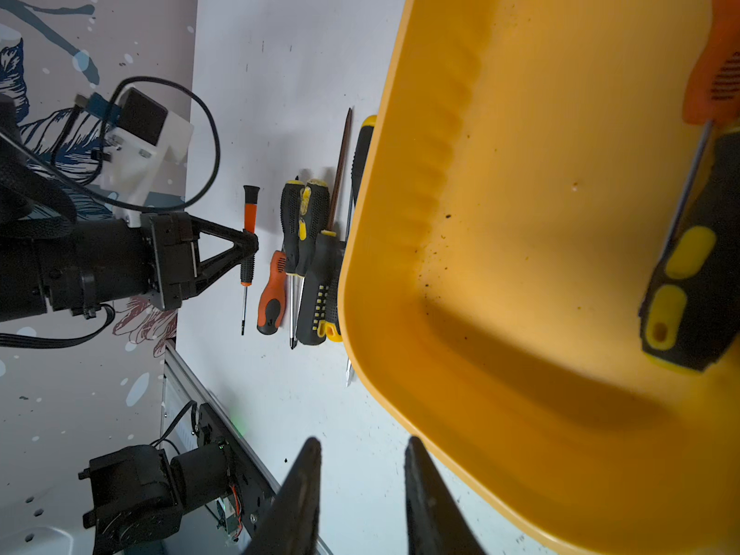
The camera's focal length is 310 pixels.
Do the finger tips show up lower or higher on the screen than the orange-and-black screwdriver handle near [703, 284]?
lower
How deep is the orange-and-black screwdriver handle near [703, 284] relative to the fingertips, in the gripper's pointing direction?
36mm
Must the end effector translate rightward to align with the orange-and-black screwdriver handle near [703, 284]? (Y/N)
Y
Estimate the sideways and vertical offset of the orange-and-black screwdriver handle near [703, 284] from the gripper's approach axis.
right 123mm, up 36mm
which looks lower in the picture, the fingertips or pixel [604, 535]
pixel [604, 535]
